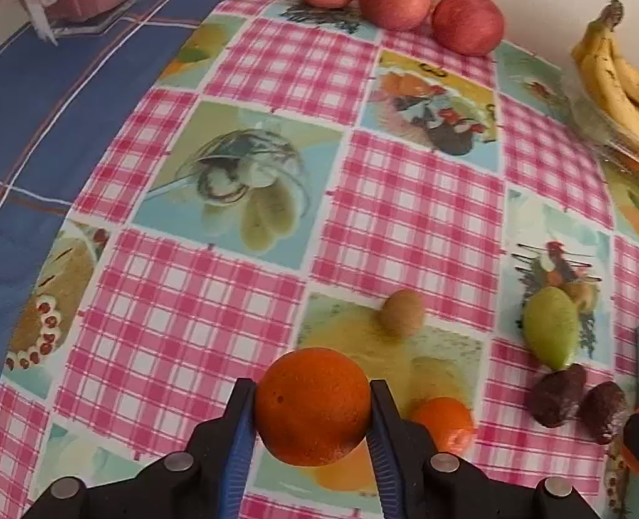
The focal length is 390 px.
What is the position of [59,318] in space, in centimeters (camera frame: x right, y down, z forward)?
(-15.9, 3.4, 19.5)

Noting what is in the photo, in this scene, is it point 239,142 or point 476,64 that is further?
point 476,64

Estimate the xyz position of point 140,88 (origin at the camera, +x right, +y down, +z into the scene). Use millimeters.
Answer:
(-148, -147, 277)

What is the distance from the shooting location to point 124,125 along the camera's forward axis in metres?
0.258

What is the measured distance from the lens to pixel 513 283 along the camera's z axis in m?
0.243

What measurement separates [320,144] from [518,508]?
249 millimetres

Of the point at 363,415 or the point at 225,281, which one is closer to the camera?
the point at 363,415

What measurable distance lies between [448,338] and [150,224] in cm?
19.8

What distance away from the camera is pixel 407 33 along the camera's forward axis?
35.5 cm

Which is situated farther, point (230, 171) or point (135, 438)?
point (230, 171)

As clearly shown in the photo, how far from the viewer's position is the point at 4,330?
185 millimetres

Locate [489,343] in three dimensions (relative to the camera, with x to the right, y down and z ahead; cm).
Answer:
(10.8, 5.2, 22.4)

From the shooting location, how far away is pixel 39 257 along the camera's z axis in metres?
0.209

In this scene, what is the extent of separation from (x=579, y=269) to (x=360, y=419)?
25.7 centimetres

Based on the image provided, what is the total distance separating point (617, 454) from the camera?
200 mm

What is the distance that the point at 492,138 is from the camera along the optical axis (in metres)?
0.293

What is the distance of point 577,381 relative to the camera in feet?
0.644

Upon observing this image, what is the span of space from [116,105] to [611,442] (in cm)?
47.1

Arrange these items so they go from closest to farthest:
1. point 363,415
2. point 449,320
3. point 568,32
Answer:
point 363,415 → point 449,320 → point 568,32

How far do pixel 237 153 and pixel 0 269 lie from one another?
191mm

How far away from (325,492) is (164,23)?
1.400 ft

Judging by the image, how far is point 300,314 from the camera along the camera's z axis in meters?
0.217

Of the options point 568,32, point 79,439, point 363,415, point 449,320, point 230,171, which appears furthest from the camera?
point 568,32
